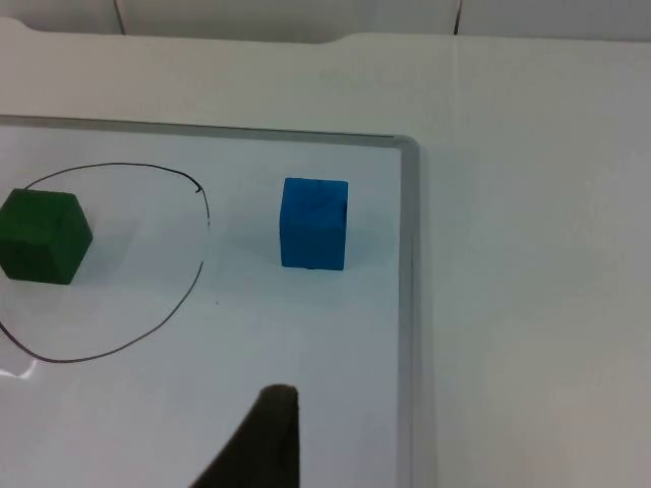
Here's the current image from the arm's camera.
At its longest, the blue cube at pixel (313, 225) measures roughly 68 mm.
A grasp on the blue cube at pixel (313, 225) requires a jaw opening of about 47 mm.
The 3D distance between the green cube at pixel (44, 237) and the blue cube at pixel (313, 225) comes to 187 mm.
